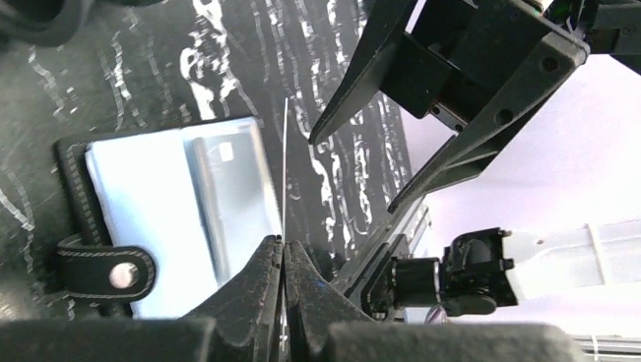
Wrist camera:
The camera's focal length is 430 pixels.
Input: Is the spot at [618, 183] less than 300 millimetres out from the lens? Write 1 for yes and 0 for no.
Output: 0
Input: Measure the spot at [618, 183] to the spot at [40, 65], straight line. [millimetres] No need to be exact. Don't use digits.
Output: seven hundred eighty millimetres
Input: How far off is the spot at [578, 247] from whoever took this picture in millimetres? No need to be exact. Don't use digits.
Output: four hundred forty-six millimetres
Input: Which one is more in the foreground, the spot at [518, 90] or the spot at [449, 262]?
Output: the spot at [518, 90]
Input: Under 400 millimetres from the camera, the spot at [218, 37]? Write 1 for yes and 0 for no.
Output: 1
